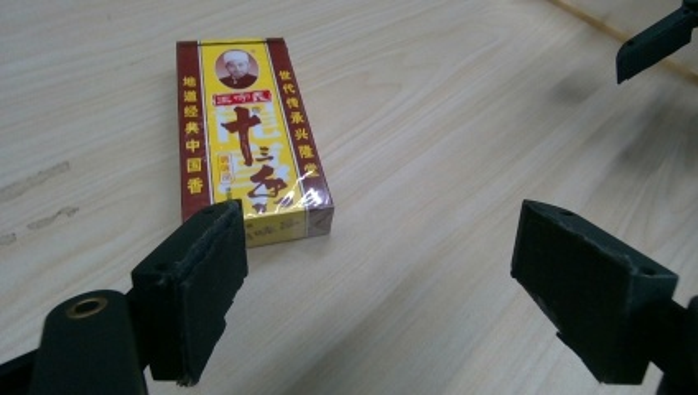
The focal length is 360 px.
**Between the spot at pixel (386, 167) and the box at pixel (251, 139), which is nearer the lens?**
the box at pixel (251, 139)

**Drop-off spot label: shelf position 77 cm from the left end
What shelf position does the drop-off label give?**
The label gives a shelf position of 77 cm from the left end.

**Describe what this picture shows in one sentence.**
A yellow and maroon box with Chinese writing and a small portrait lies on a pale wood-grain surface, with open black gripper jaws in the foreground.

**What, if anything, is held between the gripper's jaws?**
The gripper isn't holding anything; its jaws are open and empty.

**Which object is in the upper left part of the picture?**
A yellow and maroon box

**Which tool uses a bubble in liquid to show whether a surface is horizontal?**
A spirit level

